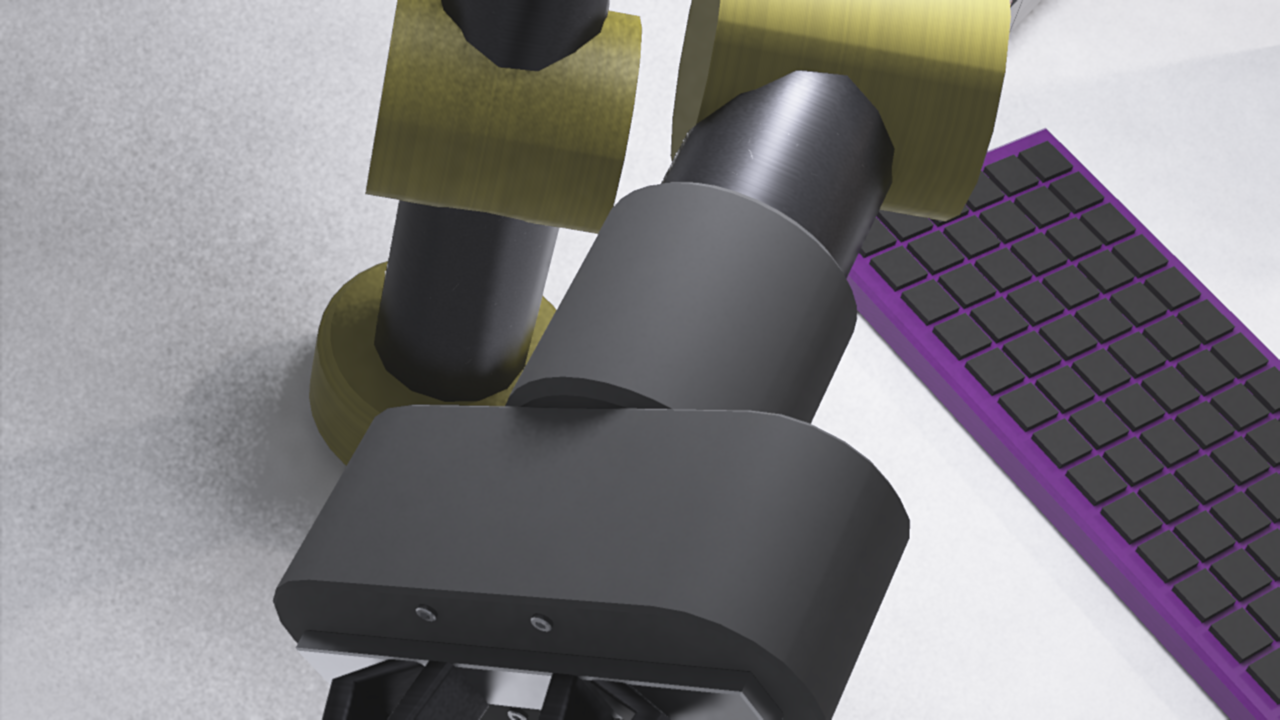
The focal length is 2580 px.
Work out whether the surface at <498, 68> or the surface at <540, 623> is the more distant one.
The surface at <498, 68>.
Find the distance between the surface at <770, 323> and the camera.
602 mm.
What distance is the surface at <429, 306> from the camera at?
830 mm.
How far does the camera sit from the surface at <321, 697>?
817 mm.
